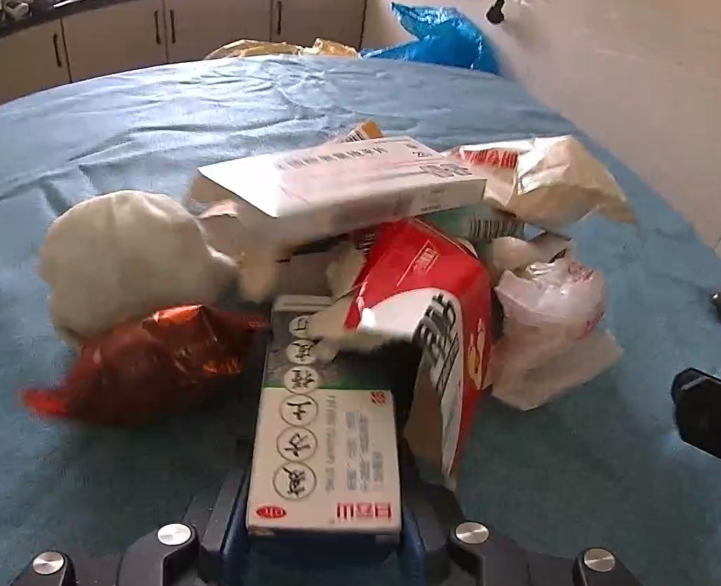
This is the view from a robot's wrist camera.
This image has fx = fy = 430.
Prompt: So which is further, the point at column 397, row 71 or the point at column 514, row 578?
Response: The point at column 397, row 71

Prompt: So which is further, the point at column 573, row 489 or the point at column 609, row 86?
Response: The point at column 609, row 86

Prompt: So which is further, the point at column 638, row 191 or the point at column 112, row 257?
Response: The point at column 638, row 191

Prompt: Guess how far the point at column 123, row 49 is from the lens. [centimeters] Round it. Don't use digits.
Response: One hundred fifteen centimetres

